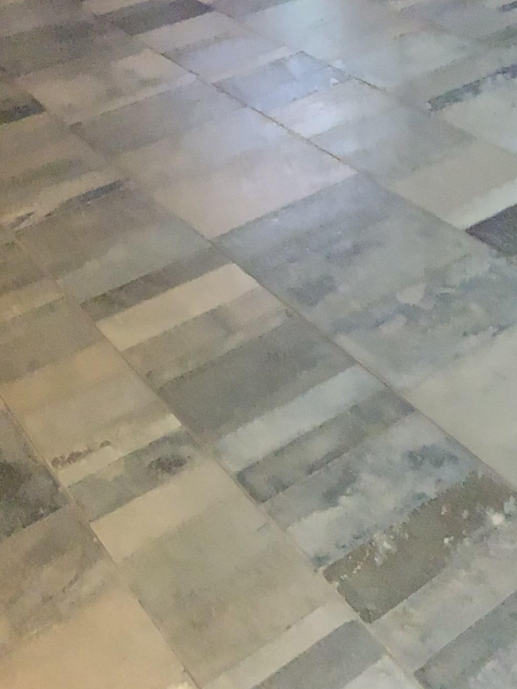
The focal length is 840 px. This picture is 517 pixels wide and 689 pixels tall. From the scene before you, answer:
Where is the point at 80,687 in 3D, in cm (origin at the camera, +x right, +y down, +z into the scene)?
(-31, 59, 147)

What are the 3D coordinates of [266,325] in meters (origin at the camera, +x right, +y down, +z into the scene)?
(0.02, -0.05, 2.17)

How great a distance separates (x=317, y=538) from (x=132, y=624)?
0.40m

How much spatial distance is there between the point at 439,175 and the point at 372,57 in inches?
37.1

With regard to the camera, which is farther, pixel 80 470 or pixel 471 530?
pixel 80 470

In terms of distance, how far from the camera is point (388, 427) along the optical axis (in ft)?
6.24

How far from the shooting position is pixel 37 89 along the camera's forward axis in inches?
130

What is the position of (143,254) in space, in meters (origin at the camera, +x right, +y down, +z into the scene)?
(-0.33, -0.26, 2.43)

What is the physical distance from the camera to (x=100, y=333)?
217 centimetres

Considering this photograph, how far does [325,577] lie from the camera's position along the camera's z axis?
162 centimetres

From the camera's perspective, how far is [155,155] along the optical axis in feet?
9.35

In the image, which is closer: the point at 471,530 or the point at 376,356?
the point at 471,530

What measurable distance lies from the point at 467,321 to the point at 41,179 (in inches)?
58.2

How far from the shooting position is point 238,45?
3543mm

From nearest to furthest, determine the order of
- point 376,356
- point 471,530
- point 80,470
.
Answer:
1. point 471,530
2. point 80,470
3. point 376,356

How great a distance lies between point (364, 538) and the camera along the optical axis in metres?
1.69

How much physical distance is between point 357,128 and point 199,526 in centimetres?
174

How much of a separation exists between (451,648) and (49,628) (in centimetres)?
72

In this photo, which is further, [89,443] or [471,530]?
[89,443]

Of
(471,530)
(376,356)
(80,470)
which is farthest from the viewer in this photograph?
(376,356)

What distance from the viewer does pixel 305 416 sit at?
1934 millimetres

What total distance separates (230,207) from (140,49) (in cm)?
135

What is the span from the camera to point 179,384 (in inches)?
79.5
